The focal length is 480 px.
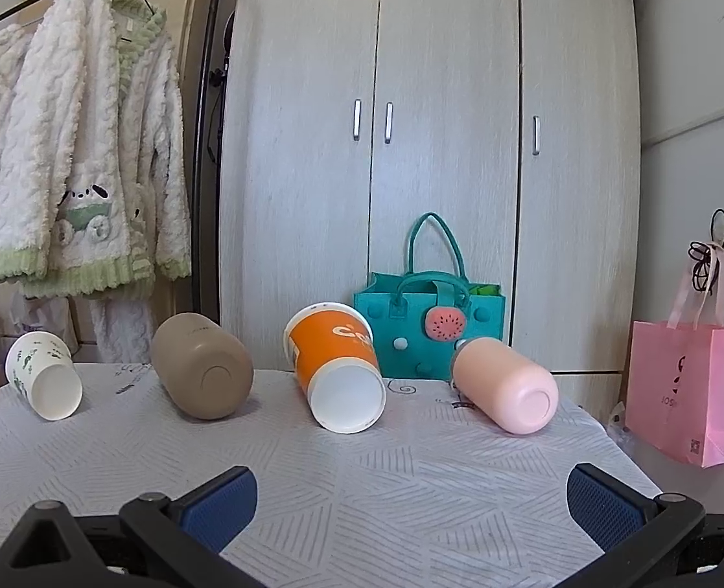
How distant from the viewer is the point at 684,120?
0.914 metres

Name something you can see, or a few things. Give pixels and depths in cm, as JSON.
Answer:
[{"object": "tan bottle", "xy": [202, 366], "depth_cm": 36.5}, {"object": "grey wardrobe", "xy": [437, 136], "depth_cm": 108.6}, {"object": "teal felt bag", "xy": [430, 324], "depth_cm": 91.2}, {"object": "orange paper cup", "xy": [336, 366], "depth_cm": 35.7}, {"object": "pink bottle", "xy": [504, 385], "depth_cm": 36.3}, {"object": "pink paper bag", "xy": [683, 388], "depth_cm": 77.3}]

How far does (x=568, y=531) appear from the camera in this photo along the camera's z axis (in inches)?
8.96

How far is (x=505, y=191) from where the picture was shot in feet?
3.617

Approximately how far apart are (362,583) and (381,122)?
3.401ft

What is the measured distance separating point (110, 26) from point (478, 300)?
0.923 m

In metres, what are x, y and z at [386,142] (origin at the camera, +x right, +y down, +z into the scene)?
(0.052, -0.353, 1.086)

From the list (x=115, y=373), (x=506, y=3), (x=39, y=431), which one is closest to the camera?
(x=39, y=431)

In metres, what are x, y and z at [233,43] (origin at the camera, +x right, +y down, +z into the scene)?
(-0.321, -0.618, 1.042)

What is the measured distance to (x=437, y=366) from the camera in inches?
37.23

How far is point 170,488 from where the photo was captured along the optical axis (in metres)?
0.269

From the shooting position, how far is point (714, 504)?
68.3cm

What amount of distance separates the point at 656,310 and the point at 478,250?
0.479m

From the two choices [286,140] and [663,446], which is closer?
[663,446]

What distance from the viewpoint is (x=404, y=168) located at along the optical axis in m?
1.094

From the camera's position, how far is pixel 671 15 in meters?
0.900

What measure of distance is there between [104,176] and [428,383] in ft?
2.285

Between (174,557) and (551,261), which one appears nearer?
(174,557)
